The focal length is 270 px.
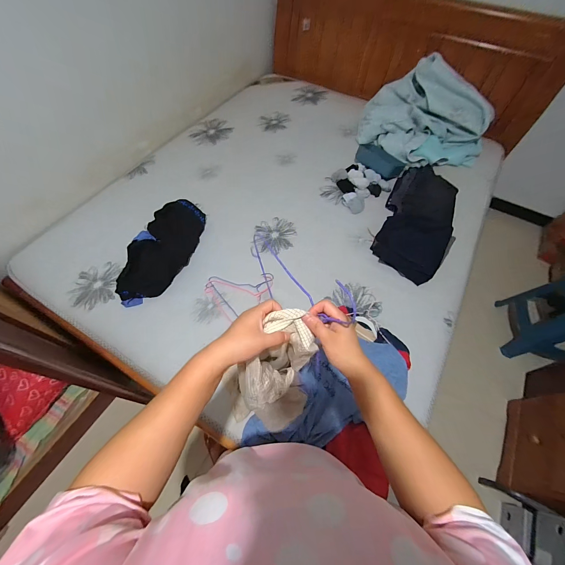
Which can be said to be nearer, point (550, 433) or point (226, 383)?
point (226, 383)

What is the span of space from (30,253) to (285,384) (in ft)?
4.119

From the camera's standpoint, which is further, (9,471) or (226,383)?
(9,471)

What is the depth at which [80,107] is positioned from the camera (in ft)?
4.070

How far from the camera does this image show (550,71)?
132.4 cm

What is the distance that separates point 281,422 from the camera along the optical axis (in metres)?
0.711

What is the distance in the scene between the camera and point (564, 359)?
1236mm

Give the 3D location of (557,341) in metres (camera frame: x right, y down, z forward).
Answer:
(1.337, 0.285, 1.290)

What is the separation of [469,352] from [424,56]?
1727mm

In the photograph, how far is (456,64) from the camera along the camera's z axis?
1.491m

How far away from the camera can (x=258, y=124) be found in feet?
5.512

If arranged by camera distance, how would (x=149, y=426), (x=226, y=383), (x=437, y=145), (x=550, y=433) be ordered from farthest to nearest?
(x=437, y=145) → (x=550, y=433) → (x=226, y=383) → (x=149, y=426)

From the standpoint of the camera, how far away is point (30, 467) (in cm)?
107.4

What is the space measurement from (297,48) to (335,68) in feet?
0.970

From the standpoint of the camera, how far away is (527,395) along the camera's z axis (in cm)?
128.4

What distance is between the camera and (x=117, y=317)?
1.039 m

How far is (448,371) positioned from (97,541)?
5.709 feet

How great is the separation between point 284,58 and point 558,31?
57.16 inches

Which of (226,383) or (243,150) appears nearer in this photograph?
(226,383)

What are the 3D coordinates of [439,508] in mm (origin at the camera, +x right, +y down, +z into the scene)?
(198, 285, 335)

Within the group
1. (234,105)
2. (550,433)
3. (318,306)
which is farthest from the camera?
(234,105)

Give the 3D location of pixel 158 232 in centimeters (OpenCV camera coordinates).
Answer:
(-52.9, -21.2, 113.2)

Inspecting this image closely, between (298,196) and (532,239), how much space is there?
1.648 m
